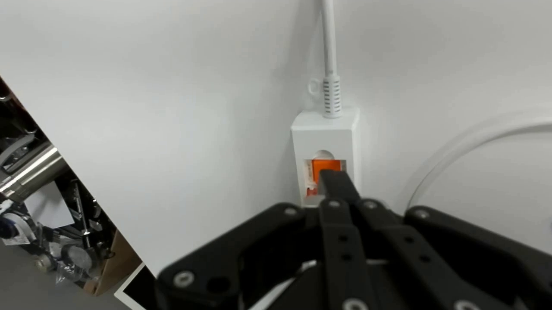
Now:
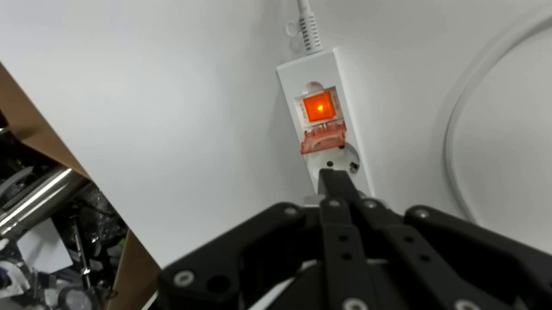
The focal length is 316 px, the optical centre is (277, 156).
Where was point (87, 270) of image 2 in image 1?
[87, 232]
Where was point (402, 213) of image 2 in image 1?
on the gripper
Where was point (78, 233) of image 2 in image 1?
[79, 196]
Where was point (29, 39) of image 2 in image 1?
[17, 51]
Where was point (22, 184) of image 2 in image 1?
[25, 148]
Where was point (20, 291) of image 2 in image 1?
[27, 241]
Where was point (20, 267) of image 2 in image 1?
[26, 220]
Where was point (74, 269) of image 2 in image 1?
[75, 228]
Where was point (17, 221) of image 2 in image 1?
[20, 185]
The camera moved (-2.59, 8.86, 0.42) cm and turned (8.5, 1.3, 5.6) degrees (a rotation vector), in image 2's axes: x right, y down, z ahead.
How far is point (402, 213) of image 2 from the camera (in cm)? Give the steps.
Same point in image 1: it moves with the camera, so can't triangulate
Depth by eye ≈ 29.3 cm
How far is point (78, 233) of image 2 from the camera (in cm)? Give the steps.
Same point in image 1: (79, 196)
Lens distortion: small
Corrected for the turn = (79, 196) rotated by (-8.5, -1.3, -5.6) degrees = (69, 267)
Shift in y = 267 - 233 = 34 px
Pixels from centre = 267 - 156 = 111 px
Depth = (focal length * move down - pixels from centre * move ahead) / shift = (316 * 8.86 - 111 * 0.42) / 34 = (2799.76 - 46.62) / 34 = 2753.14 / 34 = 81.0 cm
